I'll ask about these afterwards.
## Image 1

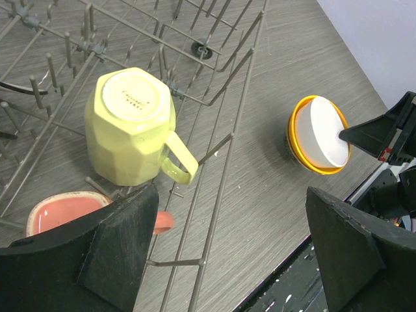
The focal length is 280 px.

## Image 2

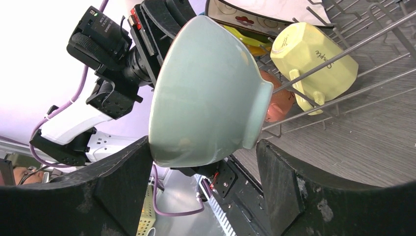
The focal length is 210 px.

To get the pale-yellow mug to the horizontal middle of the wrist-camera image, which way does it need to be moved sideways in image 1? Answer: right
